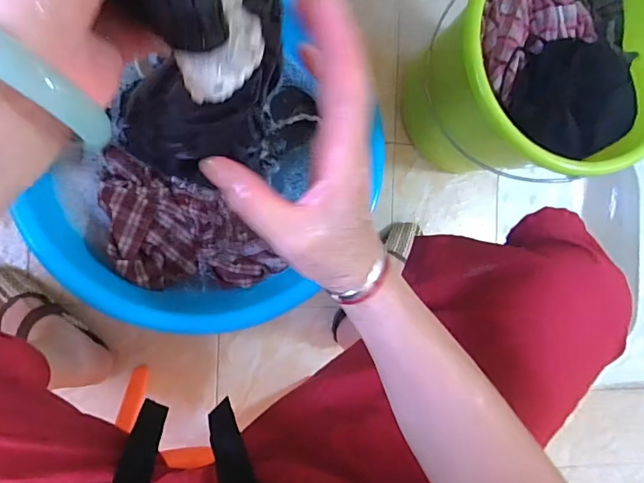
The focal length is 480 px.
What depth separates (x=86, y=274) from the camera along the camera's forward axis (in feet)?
2.049

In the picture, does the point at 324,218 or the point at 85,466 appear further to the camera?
the point at 85,466

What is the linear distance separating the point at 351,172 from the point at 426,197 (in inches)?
26.17

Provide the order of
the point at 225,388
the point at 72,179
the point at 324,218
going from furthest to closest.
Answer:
the point at 225,388, the point at 72,179, the point at 324,218

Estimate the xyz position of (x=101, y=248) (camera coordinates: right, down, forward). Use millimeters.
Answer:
(-311, 10, 669)

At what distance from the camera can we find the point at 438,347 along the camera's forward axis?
0.308 m

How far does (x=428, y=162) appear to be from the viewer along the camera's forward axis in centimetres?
88.6

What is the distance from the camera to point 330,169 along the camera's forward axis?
0.248 meters

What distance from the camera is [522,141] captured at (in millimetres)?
600

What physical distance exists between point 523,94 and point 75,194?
1.997ft

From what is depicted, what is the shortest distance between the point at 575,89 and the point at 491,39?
12.2cm

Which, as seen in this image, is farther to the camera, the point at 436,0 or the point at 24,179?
the point at 436,0

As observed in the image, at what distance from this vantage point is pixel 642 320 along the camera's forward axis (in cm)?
100.3

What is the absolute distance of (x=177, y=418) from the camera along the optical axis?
797 mm

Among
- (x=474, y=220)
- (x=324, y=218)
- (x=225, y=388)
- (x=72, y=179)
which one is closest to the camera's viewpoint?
(x=324, y=218)

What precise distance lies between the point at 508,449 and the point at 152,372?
2.055 feet

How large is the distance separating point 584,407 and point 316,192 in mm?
961

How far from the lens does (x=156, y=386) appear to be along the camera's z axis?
2.596ft

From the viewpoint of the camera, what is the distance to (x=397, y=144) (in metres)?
0.860

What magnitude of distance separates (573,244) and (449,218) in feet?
1.450

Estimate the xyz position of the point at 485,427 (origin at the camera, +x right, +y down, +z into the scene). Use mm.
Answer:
(103, 117, 309)

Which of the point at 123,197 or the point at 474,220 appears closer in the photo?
the point at 123,197

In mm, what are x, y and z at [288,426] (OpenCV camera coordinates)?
(-37, 200, 523)
